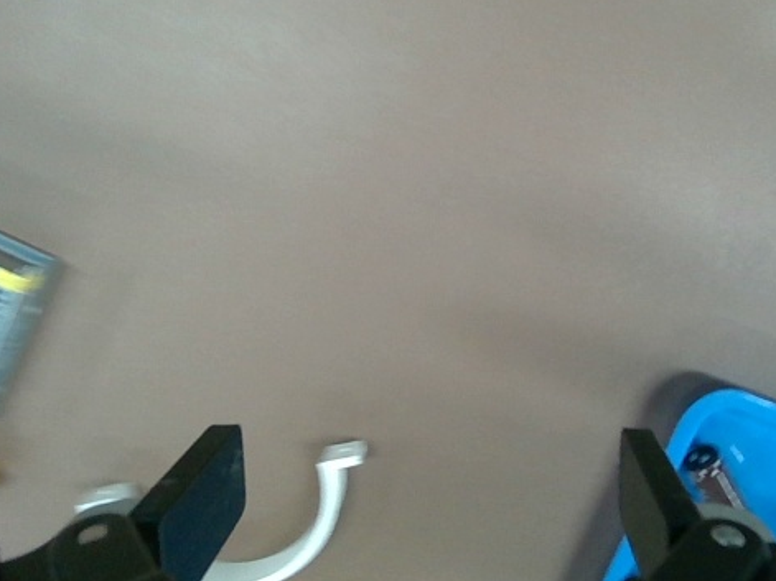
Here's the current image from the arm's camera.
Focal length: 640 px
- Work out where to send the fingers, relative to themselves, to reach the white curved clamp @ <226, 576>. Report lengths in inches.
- 6.8 inches to the left, 9.0 inches down and 11.3 inches forward to reach the white curved clamp @ <226, 576>.
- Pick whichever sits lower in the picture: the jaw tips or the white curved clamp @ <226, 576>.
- The white curved clamp @ <226, 576> is lower in the picture.
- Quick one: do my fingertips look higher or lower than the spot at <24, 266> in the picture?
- In the picture, the fingertips appear lower than the spot at <24, 266>.
